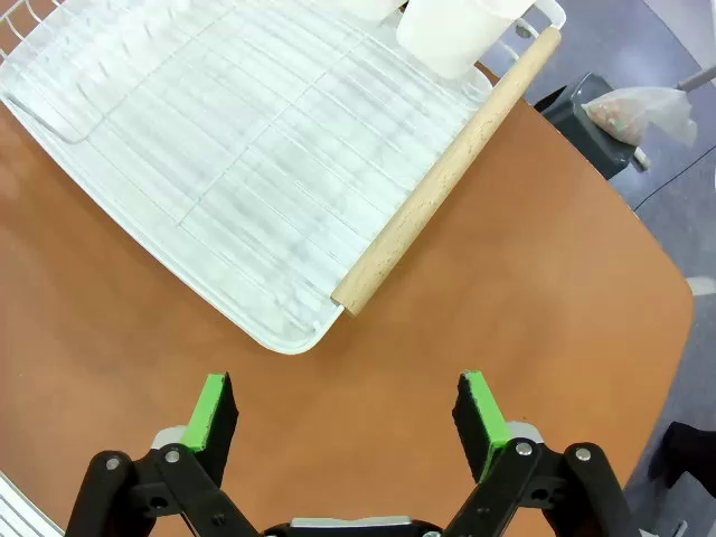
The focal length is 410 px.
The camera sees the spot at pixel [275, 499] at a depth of 277 mm.
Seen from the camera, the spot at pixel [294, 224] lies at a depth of 305 mm.
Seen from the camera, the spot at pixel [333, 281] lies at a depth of 304 mm.
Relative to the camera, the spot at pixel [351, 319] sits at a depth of 303 mm.
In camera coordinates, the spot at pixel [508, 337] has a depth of 328 mm.
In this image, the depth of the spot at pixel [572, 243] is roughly 352 mm.
